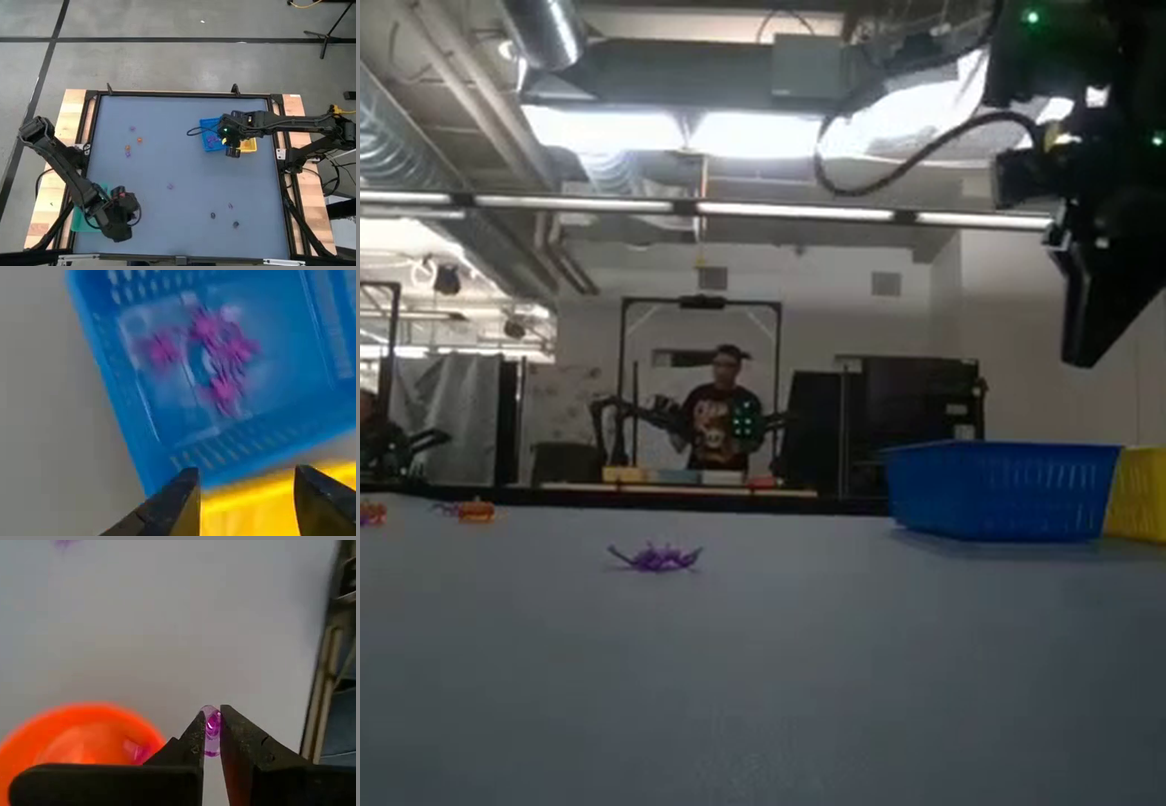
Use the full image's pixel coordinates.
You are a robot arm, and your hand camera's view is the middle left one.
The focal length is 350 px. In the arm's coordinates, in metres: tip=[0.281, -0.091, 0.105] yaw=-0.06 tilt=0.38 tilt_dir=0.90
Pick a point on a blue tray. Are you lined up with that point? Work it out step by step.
Blue tray: at (245, 364)
Spot straight below the gripper: (191, 452)
Offset right in the picture ≈ 0.036 m
Offset up in the picture ≈ 0.052 m
Picture right, in the arm's axes = (cos(yaw), sin(yaw)) = (cos(-0.06), sin(-0.06)) = (0.998, -0.060)
Picture up, in the arm's axes = (-sin(yaw), cos(yaw)) = (0.060, 0.998)
Move = offset right × picture right + offset up × picture up = 0.036 × (0.998, -0.060) + 0.052 × (0.060, 0.998) = (0.039, 0.050) m
Goal = tip + move = (0.281, -0.091) + (0.039, 0.050) = (0.320, -0.041) m
Length of the move = √(0.039² + 0.050²) = 0.063 m
Lined up (within 0.02 m)? 0.063 ≥ 0.02, so no
